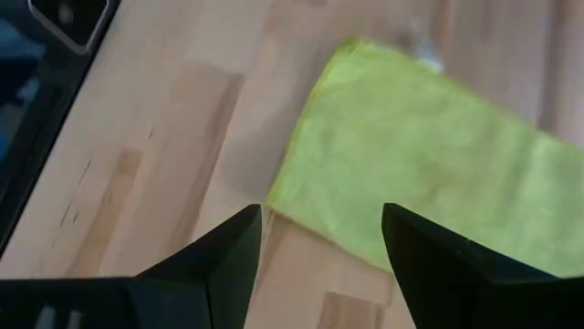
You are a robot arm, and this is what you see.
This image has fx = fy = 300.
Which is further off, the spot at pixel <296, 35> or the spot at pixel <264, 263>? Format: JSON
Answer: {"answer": "spot at pixel <296, 35>"}
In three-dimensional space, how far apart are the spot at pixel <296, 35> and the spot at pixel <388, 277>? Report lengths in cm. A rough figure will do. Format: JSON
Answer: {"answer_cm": 17}
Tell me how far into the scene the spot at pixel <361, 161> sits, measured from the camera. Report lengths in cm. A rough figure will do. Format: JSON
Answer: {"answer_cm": 20}
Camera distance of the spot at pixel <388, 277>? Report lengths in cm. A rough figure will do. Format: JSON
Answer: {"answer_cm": 19}
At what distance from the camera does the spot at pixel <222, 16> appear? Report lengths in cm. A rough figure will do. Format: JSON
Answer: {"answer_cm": 20}
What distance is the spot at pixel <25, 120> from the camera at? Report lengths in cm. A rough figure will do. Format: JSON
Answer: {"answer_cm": 17}
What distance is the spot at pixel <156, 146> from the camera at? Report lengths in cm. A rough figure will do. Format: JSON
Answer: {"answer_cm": 18}
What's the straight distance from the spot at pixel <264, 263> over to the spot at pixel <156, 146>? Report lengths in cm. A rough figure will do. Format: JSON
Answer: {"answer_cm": 10}
